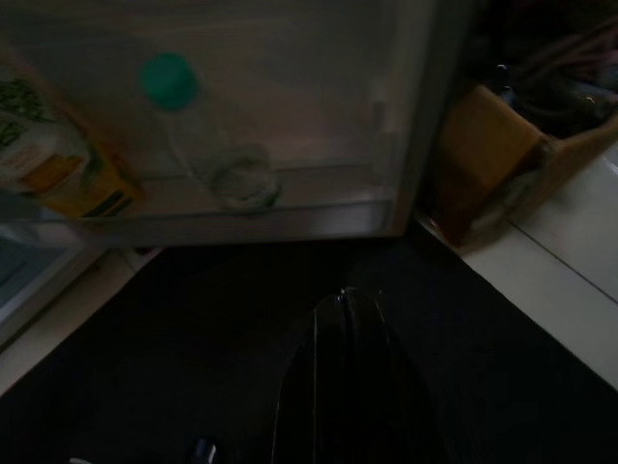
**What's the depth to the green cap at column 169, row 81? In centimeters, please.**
Looks like 21.5 centimeters.

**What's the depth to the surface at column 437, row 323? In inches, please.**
26.3 inches from the camera.

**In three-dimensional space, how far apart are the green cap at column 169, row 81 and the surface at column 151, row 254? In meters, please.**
Close to 0.622 meters.

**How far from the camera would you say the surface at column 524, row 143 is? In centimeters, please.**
Its depth is about 40.1 centimeters.

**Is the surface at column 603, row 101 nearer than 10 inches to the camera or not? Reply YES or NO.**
NO.

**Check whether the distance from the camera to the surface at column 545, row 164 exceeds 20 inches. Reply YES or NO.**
NO.

